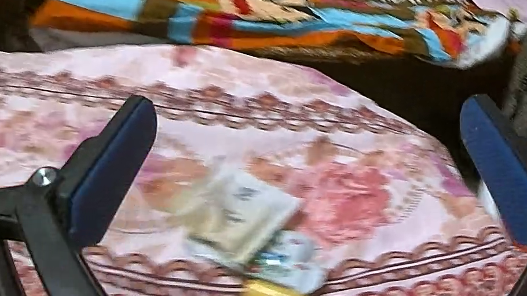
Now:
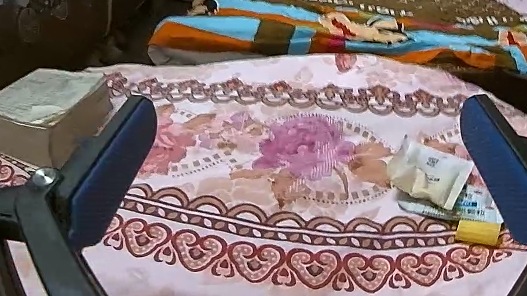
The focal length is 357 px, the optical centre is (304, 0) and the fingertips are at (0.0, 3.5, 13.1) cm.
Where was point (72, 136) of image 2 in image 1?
out of view
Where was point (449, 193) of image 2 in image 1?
[246, 242]
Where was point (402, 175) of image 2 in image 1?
[191, 211]
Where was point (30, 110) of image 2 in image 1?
out of view
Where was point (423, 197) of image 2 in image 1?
[212, 242]
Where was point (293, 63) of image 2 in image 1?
[130, 54]
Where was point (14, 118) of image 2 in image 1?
out of view
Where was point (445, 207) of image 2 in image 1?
[239, 258]
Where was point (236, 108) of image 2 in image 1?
[53, 107]
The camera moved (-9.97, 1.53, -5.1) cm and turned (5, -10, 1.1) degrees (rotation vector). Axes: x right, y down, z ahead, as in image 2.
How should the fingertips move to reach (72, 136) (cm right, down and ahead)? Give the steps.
Same point in image 1: out of view, so can't triangulate
Depth by eye ≈ 21.9 cm
Right of the camera ≈ -18.1 cm
Down from the camera ≈ 10.6 cm
From the fingertips = (right, down, depth) - fingertips = (-18.1, 10.6, 21.9) - (0.0, 3.5, 13.1) = (-18.1, 7.1, 8.8) cm
Would the fingertips close on that exact spot? no
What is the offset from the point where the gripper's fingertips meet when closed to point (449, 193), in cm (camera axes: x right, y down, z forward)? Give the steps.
Same point in image 1: (246, 242)
Lens distortion: too large to triangulate
Depth by eye ≈ 20.3 cm
Right of the camera ≈ 9.9 cm
Down from the camera ≈ 13.3 cm
From the fingertips = (right, down, depth) - fingertips = (9.9, 13.3, 20.3) - (0.0, 3.5, 13.1) = (9.9, 9.8, 7.2) cm
Would the fingertips close on that exact spot? no
